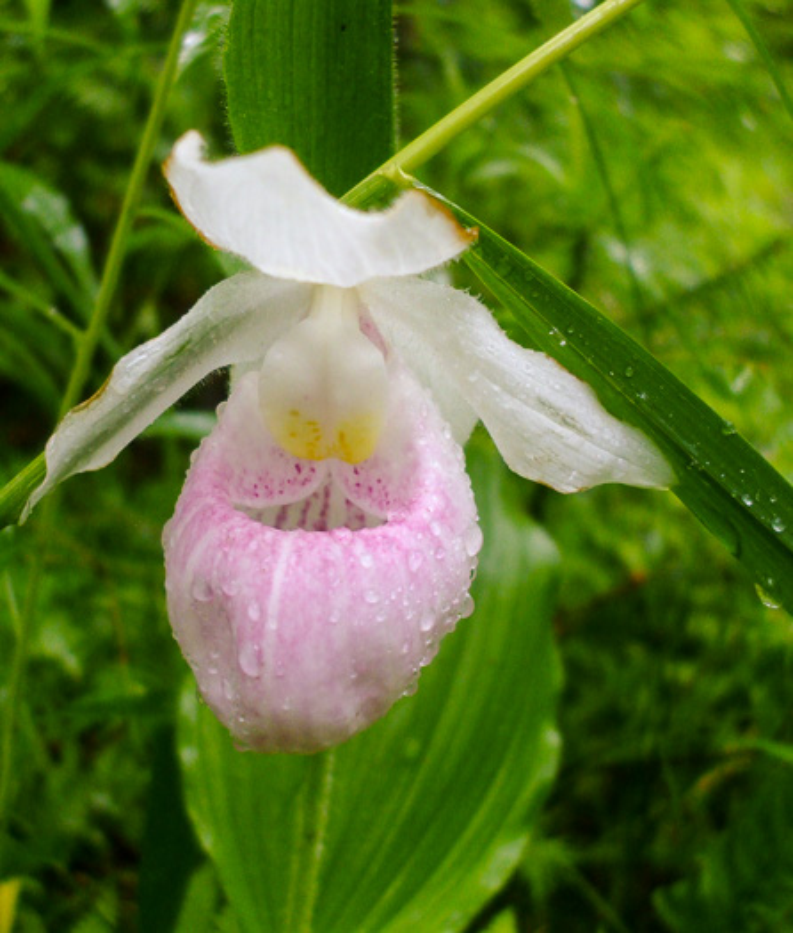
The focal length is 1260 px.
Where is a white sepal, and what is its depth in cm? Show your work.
Location: (304, 219)
Edge pixels: (166, 176), (461, 251)
Apparent size = √((461 - 166)² + (251 - 176)²) = 304 px
Real size ≈ 3.3 cm
Distance = focal length · real size / apparent size = 1260 · 3.3 / 304 = 13.7 cm
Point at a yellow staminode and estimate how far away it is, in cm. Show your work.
Location: (326, 382)
Edge pixels: (324, 459), (328, 287)
Apparent size = √((328 - 324)² + (459 - 287)²) = 172 px
Real size ≈ 2.4 cm
Distance = focal length · real size / apparent size = 1260 · 2.4 / 172 = 17.6 cm
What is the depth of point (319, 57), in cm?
17.1
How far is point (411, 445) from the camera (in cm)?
17.9
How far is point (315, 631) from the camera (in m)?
0.15
